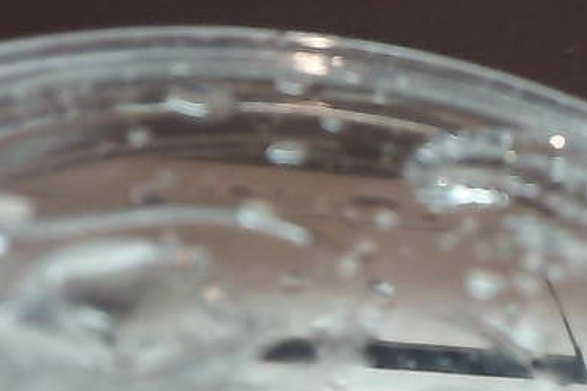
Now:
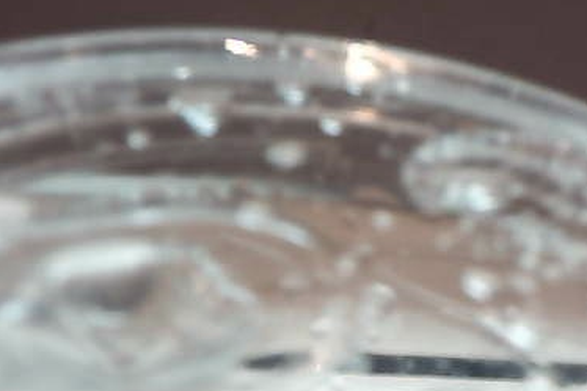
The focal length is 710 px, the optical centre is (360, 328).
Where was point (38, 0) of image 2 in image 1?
out of view
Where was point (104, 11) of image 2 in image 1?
out of view
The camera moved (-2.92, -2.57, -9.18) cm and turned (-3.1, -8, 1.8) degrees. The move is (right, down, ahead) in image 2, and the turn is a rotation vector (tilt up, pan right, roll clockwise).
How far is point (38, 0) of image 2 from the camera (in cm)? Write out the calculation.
Match in image 1: out of view, so can't triangulate
Depth ≈ 35.8 cm
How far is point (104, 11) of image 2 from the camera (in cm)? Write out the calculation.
Match in image 1: out of view, so can't triangulate
Depth ≈ 35.9 cm
